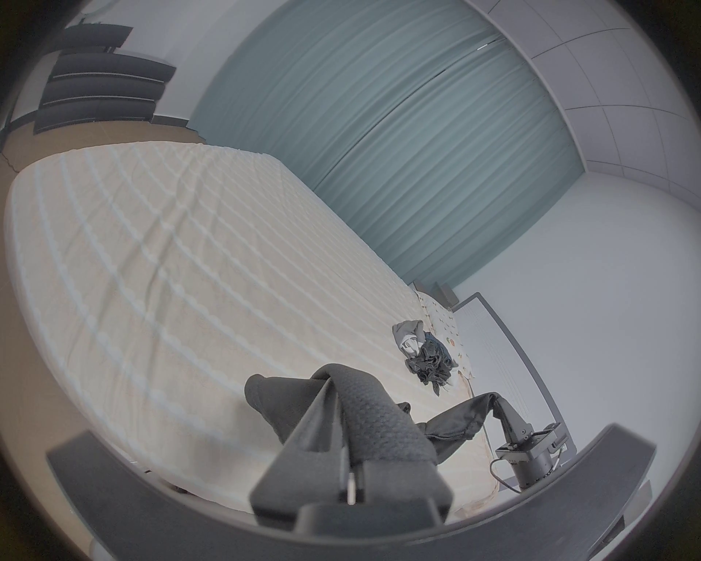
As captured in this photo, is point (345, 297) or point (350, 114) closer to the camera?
point (345, 297)

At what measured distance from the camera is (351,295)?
70.9 centimetres

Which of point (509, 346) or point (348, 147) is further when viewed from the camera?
point (348, 147)

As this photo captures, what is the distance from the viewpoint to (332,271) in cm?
71.8

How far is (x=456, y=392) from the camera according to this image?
2.896ft

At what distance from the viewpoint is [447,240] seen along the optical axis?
5.512 feet

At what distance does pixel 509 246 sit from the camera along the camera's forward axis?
62.70 inches

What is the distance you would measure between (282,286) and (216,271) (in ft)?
0.549

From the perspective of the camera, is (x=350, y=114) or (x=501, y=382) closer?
(x=501, y=382)

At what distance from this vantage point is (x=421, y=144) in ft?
4.254

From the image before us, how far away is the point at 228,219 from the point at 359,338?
20.39 inches

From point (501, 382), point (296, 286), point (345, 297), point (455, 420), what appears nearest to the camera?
point (455, 420)

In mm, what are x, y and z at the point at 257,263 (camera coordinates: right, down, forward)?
(-231, -42, 448)

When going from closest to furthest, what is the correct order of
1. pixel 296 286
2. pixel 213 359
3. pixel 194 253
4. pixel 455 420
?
pixel 455 420 < pixel 213 359 < pixel 194 253 < pixel 296 286

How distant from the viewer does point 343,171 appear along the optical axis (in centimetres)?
147.5

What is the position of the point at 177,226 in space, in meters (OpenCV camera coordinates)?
(-0.367, -0.114, 0.309)

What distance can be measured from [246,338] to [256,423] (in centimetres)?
14.5

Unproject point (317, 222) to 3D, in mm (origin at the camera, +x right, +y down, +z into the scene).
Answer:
(-164, -293, 946)

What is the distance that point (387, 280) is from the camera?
4.006ft

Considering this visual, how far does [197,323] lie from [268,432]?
0.205m

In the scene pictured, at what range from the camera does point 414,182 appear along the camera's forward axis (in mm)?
1461

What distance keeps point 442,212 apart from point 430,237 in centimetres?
25.6

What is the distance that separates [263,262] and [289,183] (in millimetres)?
782
